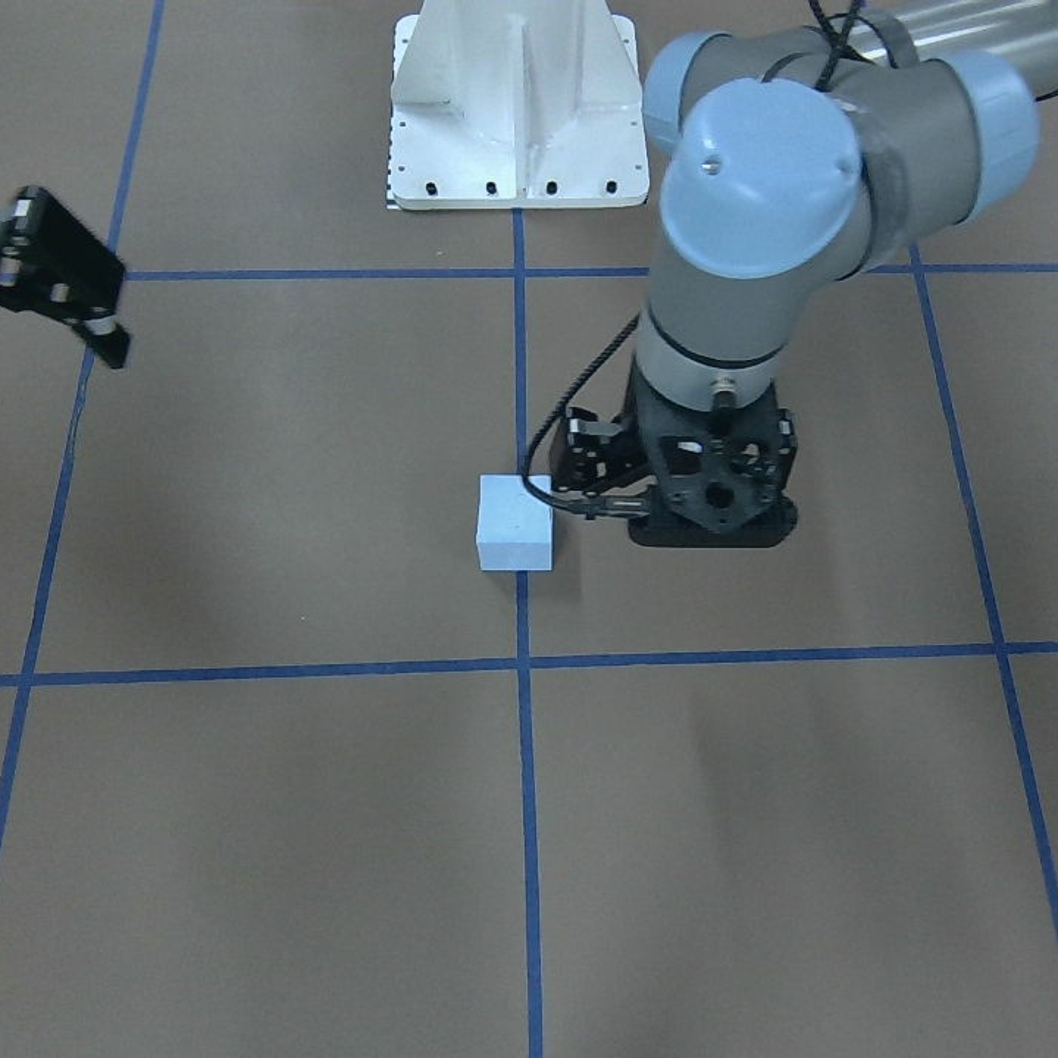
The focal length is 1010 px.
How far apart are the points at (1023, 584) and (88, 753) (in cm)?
78.2
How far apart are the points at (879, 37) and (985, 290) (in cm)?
49.9
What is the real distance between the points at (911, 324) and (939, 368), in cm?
5.6
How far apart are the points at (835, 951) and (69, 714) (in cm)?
61.8
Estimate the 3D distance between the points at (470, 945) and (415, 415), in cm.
45.5
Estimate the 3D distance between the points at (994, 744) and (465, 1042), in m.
0.469
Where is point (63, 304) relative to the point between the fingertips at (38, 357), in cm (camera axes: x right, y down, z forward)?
4.3, -1.5, -5.8
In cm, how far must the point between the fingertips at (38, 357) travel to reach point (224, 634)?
34.8
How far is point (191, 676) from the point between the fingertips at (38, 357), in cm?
35.1
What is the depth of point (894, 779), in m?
0.810
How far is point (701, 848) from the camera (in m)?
0.781
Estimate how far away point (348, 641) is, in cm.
83.8
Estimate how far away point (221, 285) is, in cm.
97.1
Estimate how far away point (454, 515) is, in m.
0.881
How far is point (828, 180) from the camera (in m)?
0.398
